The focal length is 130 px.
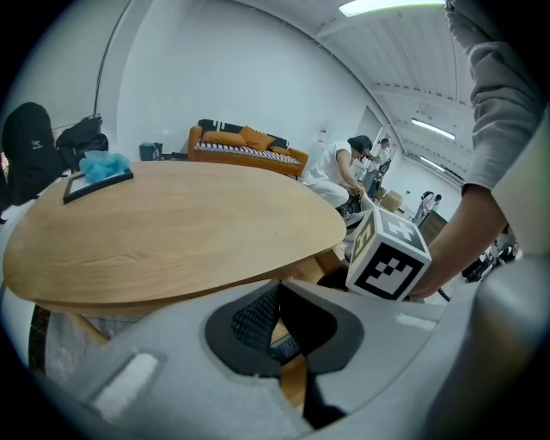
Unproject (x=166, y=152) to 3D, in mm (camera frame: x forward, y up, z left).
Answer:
(1543, 1012, 1729)

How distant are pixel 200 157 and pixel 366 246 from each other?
1.733 m

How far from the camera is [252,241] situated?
8.43 inches

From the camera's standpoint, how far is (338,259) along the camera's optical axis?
1.137 ft

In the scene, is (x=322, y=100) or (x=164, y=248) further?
(x=322, y=100)

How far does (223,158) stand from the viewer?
4.806 feet

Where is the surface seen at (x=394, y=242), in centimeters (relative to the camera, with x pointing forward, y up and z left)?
(8.7, -2.2, -10.1)

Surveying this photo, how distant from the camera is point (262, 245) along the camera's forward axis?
21.3 cm

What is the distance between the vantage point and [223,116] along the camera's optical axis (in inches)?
64.78

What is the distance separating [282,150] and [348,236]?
1.822 meters

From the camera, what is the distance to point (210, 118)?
1.580 m

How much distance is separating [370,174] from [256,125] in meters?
2.892

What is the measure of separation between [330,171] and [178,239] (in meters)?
1.301

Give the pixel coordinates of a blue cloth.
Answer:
(99, 177)

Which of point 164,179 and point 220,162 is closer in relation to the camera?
point 164,179

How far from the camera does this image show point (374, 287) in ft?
0.332

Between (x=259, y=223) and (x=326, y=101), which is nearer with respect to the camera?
(x=259, y=223)

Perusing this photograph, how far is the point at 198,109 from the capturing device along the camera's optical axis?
141.9 cm
